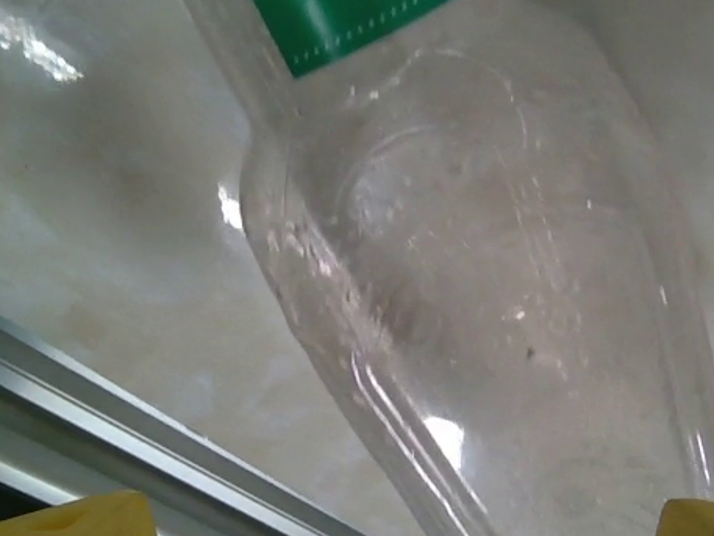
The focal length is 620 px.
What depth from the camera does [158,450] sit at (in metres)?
0.166

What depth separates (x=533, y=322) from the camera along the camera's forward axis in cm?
14.4

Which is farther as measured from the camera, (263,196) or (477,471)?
(477,471)

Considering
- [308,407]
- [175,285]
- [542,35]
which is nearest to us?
[542,35]

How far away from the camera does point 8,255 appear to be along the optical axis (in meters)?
0.130

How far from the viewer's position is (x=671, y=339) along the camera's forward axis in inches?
6.04

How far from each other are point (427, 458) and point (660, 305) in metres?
0.071

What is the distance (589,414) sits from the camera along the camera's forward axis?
0.524ft

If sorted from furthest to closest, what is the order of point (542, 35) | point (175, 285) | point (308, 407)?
1. point (308, 407)
2. point (175, 285)
3. point (542, 35)

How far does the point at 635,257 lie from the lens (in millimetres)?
139

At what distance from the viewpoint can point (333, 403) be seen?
157mm

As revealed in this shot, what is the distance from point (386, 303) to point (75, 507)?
73 mm

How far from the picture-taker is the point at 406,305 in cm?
13.8

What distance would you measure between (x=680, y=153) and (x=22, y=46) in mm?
129

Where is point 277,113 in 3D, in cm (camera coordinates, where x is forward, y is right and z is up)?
(11.9, -1.5, 2.9)

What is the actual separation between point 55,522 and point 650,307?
132 mm

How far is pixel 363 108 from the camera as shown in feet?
0.398

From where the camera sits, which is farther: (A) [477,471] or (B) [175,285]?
(A) [477,471]

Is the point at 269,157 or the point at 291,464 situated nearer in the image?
the point at 269,157

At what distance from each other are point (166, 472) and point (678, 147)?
15.4cm

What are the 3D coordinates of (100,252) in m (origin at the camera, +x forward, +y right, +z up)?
(0.131, -0.053, 0.003)

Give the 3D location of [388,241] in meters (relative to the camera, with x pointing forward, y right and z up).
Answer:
(0.131, 0.007, 0.006)
